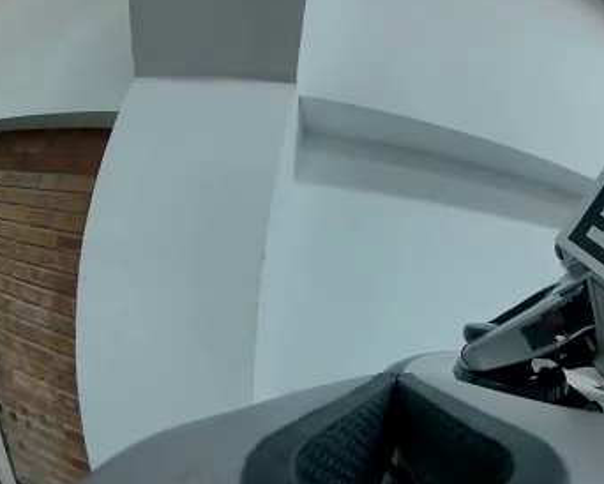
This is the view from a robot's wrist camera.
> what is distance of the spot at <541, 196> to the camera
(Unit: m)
About 0.654 m from the camera.
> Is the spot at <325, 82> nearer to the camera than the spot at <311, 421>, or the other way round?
I'd say the spot at <311, 421>.
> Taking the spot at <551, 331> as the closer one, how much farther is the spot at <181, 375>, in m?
0.348 m, approximately.
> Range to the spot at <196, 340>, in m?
0.477 m.
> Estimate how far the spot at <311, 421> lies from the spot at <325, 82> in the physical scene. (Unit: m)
roughly 0.637 m
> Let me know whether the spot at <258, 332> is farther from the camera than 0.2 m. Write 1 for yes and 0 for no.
1
